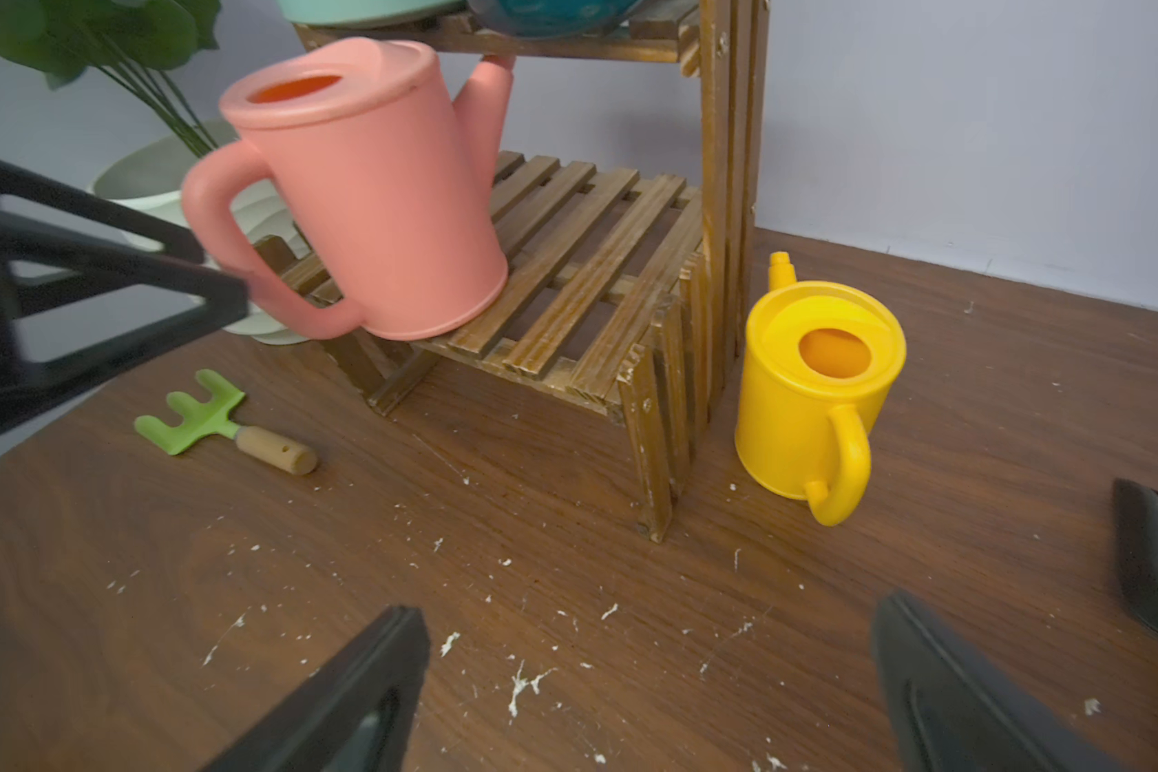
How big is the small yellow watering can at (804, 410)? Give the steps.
True span ≈ 14.4 cm
Opposite edges: (779, 494), (843, 285)
Span in the image = √((843 - 779)² + (494 - 285)²) = 219 px
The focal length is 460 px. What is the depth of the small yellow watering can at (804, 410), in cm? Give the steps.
Depth = focal length · true span / span in the image = 460 · 14.4 / 219 = 30.2 cm
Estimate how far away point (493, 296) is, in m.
0.278
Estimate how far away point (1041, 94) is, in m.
0.388
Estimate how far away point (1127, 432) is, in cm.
34.8
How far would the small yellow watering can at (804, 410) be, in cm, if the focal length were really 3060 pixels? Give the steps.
Depth = focal length · true span / span in the image = 3060 · 14.4 / 219 = 201.2 cm
